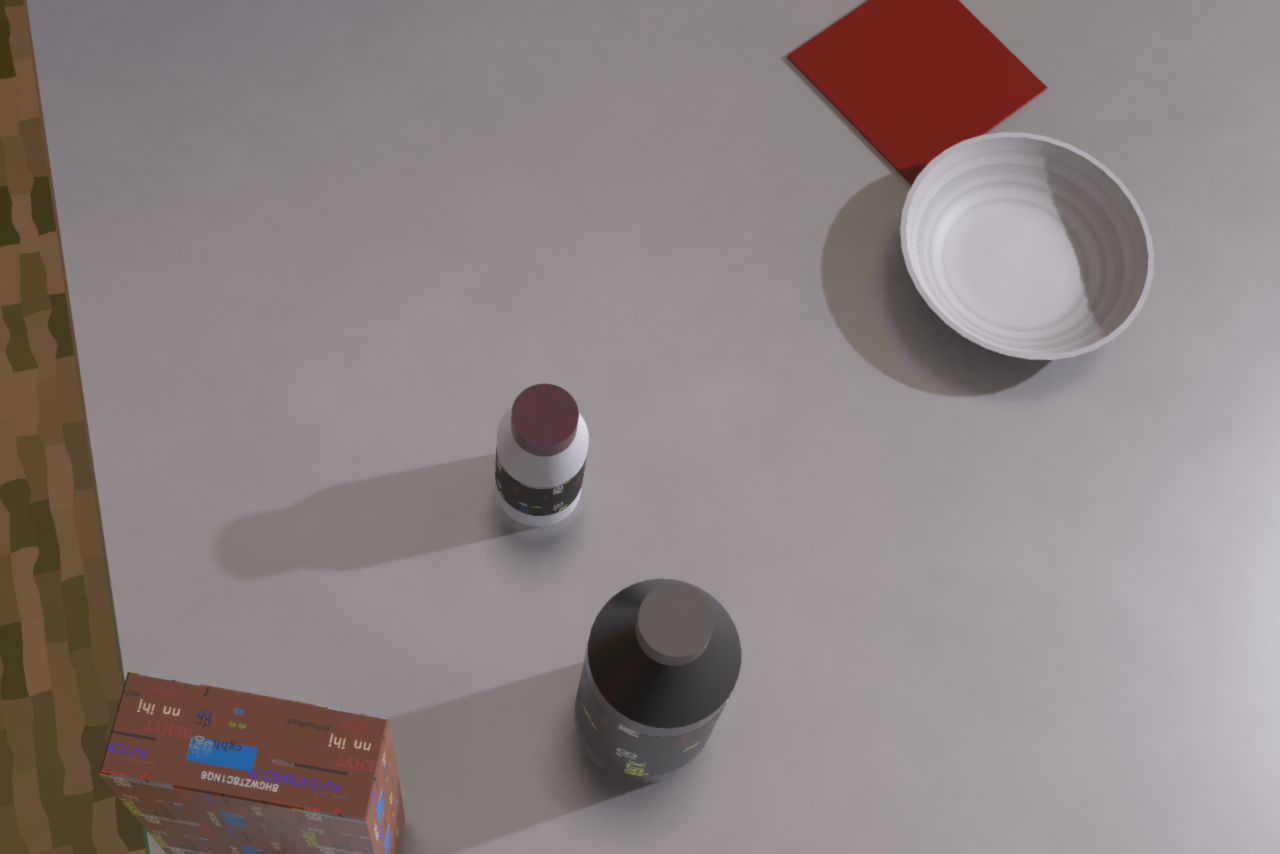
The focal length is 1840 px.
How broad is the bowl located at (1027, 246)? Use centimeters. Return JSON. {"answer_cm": 13.1}
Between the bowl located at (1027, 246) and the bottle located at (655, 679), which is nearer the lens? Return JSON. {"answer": "bottle"}
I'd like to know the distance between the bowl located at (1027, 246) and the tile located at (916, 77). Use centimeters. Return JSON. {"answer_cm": 11.6}
